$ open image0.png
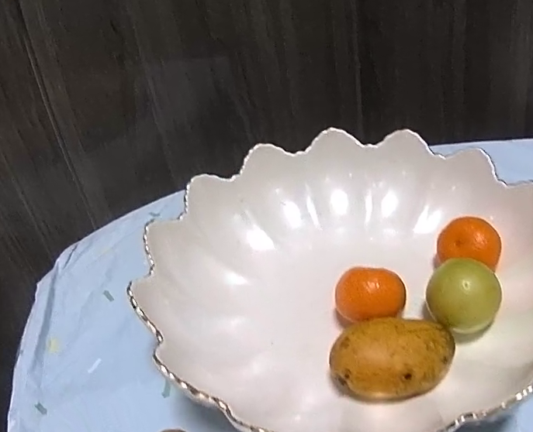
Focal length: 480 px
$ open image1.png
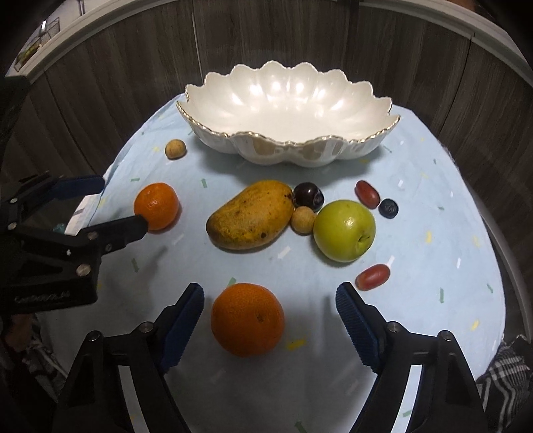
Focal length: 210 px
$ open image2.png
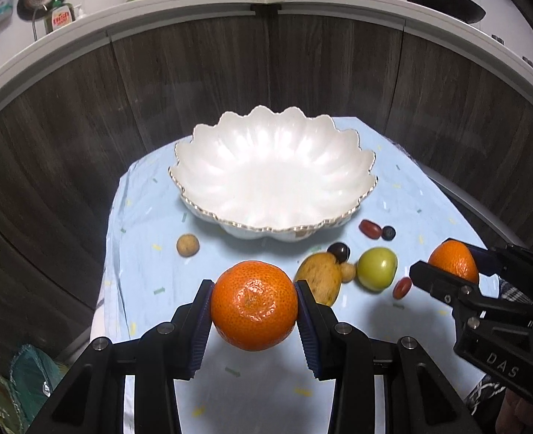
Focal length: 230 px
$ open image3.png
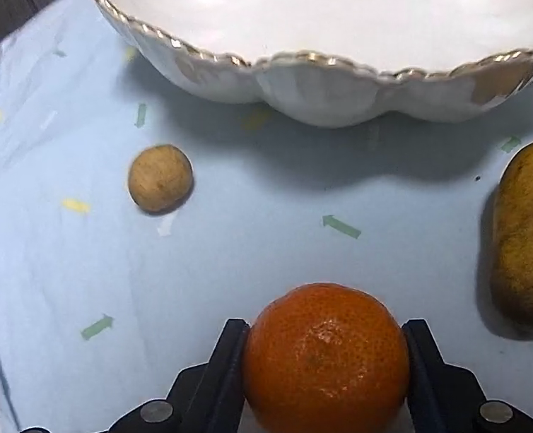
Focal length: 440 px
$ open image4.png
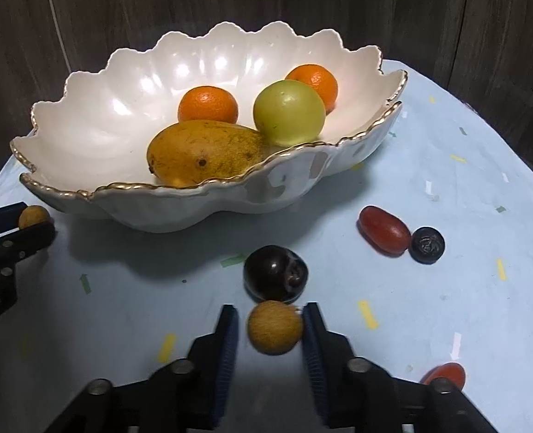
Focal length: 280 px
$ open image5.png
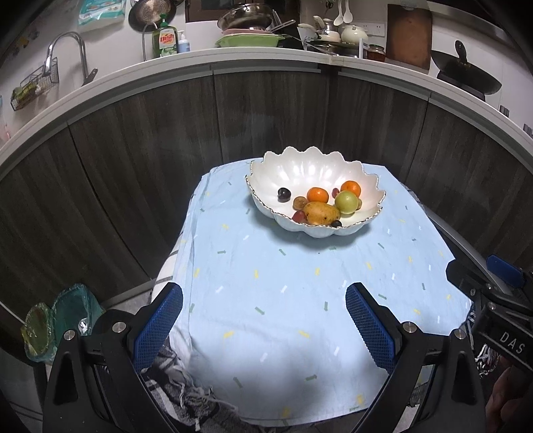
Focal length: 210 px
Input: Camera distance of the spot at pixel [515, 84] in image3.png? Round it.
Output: 12 centimeters
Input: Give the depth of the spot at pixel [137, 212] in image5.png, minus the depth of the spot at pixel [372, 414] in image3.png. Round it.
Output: 44 centimeters
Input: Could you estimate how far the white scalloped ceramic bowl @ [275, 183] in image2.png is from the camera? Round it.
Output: 34 centimeters
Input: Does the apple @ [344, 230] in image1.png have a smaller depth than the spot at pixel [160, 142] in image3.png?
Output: yes
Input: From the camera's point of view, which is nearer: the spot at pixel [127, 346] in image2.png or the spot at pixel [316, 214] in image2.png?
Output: the spot at pixel [127, 346] in image2.png
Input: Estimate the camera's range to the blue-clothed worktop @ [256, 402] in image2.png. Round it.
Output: 16 centimeters
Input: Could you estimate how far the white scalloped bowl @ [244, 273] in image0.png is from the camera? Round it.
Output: 36 centimeters
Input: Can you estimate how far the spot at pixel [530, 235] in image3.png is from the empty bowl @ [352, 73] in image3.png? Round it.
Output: 8 centimeters
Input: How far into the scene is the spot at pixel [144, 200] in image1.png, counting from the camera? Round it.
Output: 16 centimeters
